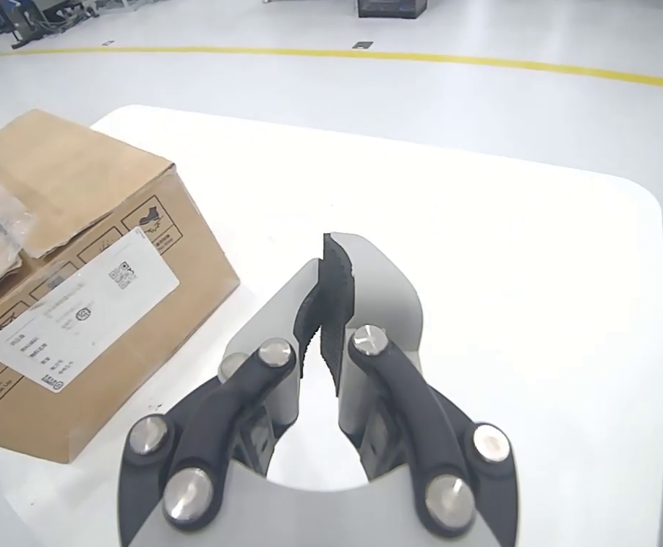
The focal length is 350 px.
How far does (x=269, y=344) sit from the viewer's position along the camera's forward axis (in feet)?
0.284

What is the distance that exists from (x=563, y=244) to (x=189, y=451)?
1.332ft

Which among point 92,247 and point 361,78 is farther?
point 361,78

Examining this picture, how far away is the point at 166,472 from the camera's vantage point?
2.61 inches

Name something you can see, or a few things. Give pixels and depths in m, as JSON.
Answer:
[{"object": "box", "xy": [23, 270], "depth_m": 0.224}]

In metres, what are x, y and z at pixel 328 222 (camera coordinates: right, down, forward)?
(-0.008, -0.062, 0.428)

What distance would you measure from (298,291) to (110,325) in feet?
0.810

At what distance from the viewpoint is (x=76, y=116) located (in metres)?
2.202

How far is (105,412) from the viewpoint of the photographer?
1.023ft

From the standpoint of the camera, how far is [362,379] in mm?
84

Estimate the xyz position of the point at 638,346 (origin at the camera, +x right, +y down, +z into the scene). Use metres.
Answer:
(0.263, 0.064, 0.289)

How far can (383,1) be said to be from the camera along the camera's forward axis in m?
2.384

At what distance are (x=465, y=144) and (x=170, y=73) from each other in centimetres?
215.0

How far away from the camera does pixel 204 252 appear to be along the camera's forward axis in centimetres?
32.8

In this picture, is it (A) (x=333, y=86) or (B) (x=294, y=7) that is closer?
(A) (x=333, y=86)

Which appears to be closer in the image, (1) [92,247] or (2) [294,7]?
(1) [92,247]

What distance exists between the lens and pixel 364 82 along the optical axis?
6.130 ft

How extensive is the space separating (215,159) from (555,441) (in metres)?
0.552
